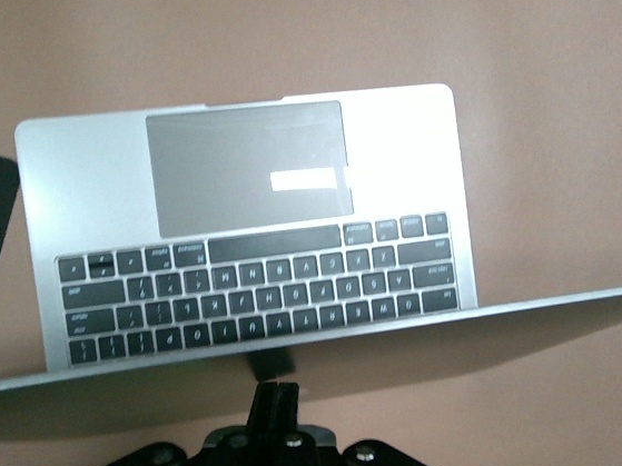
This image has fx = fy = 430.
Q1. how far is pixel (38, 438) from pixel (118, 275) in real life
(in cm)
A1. Estimated: 11.8 cm.

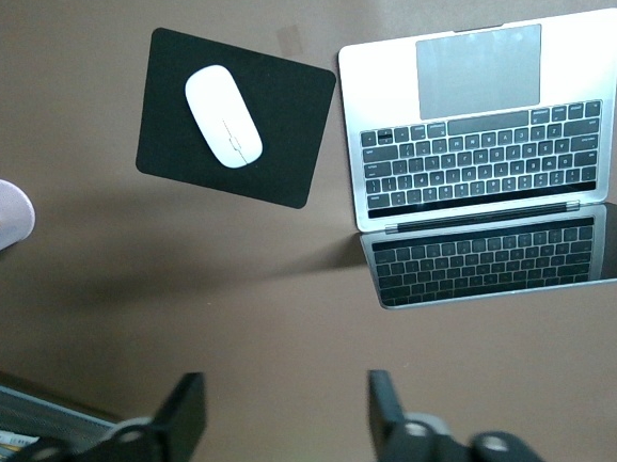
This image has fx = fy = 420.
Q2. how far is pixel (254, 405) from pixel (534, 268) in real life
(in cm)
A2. Estimated: 42.1 cm.

